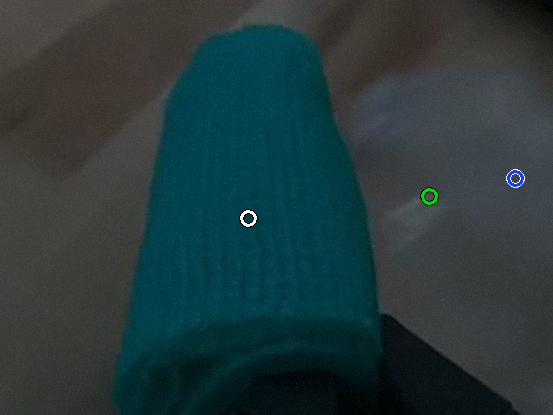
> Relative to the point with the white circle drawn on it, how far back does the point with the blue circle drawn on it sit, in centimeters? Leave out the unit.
25.9
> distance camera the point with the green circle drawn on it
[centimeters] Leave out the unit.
32.2
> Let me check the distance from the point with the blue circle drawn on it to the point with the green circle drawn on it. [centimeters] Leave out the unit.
6.3
